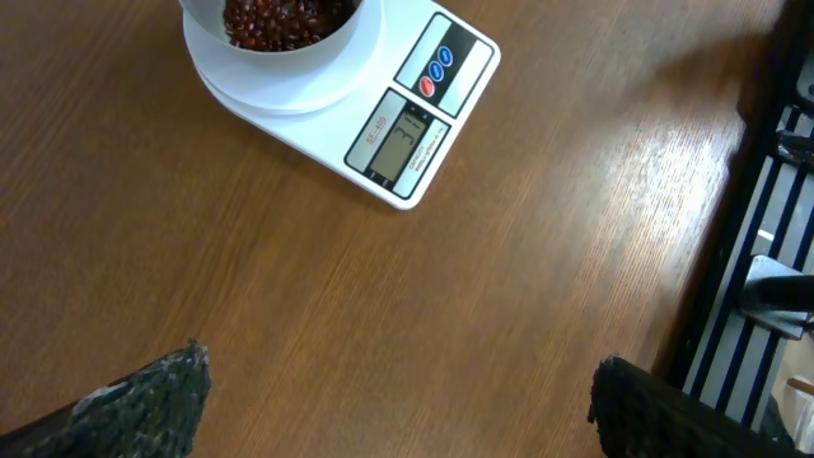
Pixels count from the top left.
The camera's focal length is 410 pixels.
Question: If I wanted my jaws lined up with the scale located at (420, 115), how far would I slide sideways? Roughly is fine.
Answer: 9 mm right.

Question: How much up-down offset separates the scale located at (420, 115) from the TCP's approach line in the tool frame? Roughly is fine.
Answer: 13 mm up.

Question: Moving forward 600 mm along where it's aimed, does the hand stay short of the scale located at (420, 115)?
A) Yes
B) No
Answer: B)

